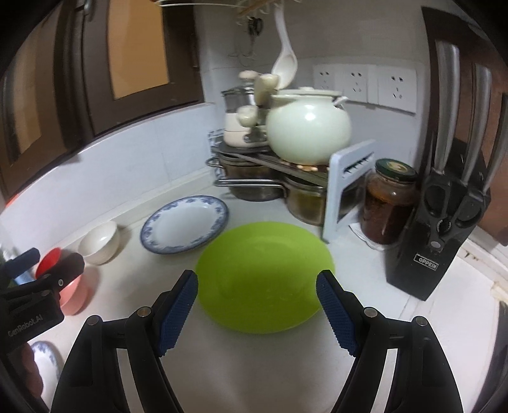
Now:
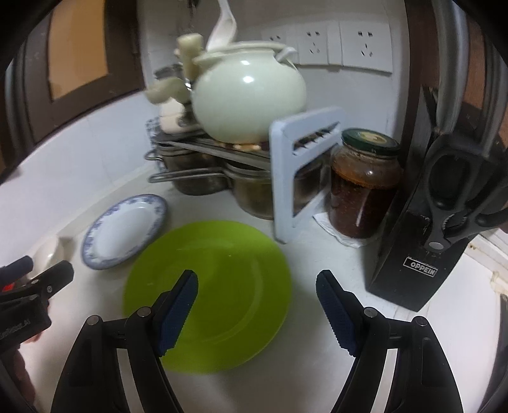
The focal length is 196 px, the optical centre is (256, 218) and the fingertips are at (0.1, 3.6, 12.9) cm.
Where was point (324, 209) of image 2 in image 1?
[358, 220]
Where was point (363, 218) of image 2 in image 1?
[387, 227]
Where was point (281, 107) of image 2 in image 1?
[335, 140]
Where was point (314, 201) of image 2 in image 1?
[351, 213]
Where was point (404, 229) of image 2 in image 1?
[414, 233]
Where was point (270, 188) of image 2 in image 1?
[323, 201]
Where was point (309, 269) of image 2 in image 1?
[344, 265]
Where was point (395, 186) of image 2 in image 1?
[411, 204]
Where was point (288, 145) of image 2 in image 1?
[341, 171]
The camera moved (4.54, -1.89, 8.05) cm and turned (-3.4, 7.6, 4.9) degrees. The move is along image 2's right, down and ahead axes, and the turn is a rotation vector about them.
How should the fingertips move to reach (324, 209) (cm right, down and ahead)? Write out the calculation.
Match in image 1: (358, 220)
Lens distortion: too large to triangulate
Estimated depth ≈ 31.3 cm
Right of the camera ≈ 11.4 cm
Down from the camera ≈ -1.6 cm
From the fingertips = (right, down, depth) - fingertips = (11.4, -1.6, 31.3) - (0.1, 3.6, 12.9) = (11.3, -5.2, 18.4) cm
If I closed now, would that point be between the fingertips? no
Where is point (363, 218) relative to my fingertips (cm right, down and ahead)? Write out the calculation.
Match in image 1: (387, 227)
Lens distortion: noticeable, but triangulation still works here
With the camera's turn undone = (387, 227) rotated by (3.4, -7.6, -4.9) degrees = (352, 206)
Disparity in y = 206 - 218 = -12 px
Pixels from centre = 206 - 218 = -12 px
Depth = (focal length · move down - pixels from centre · move ahead) / disparity = (196 · (-1.89) - (-12) · 8.05) / (-12) = (-370.44 - (-96.6)) / (-12) = -273.84 / (-12) = 22.8 cm
Right of the camera ≈ 13.8 cm
Down from the camera ≈ -0.1 cm
From the fingertips = (right, down, depth) - fingertips = (13.8, -0.1, 22.8) - (0.1, 3.6, 12.9) = (13.7, -3.7, 9.9) cm
If I closed now, would that point be between the fingertips? no
